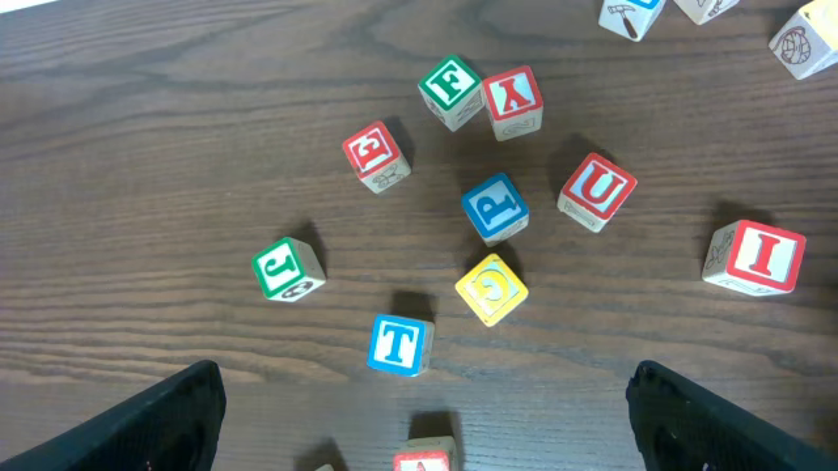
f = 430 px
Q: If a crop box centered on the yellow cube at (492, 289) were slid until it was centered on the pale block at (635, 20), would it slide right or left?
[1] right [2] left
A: [1]
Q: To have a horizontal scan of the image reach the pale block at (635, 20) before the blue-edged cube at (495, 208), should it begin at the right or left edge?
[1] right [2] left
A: [1]
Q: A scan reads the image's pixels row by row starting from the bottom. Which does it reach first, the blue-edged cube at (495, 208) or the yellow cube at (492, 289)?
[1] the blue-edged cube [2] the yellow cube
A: [2]
